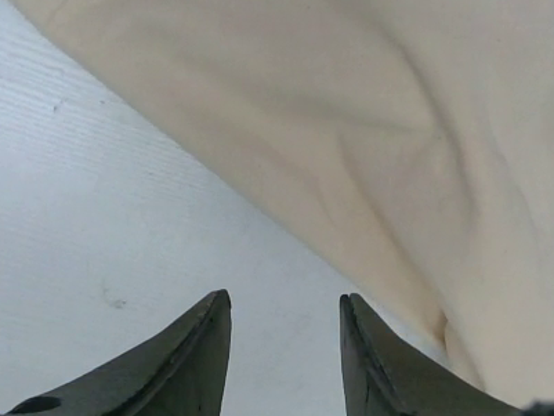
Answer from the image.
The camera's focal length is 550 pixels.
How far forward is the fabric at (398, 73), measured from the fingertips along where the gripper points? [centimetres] 17.0 centimeters
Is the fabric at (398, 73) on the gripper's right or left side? Right
